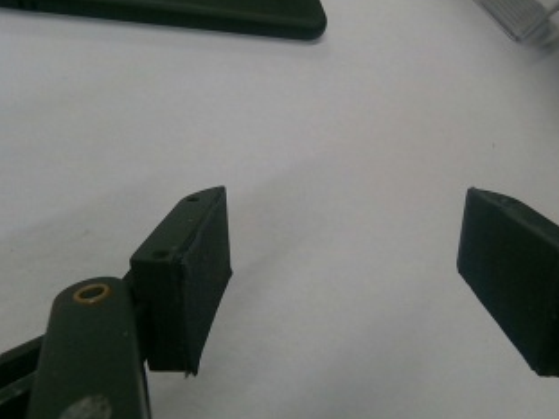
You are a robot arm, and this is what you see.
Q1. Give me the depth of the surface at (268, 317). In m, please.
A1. 0.146

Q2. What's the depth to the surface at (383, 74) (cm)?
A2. 23.1

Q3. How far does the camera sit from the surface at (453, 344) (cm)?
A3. 16.8

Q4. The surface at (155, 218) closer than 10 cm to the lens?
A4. no

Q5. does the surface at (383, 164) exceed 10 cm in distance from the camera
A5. yes

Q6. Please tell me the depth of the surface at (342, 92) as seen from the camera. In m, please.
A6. 0.211

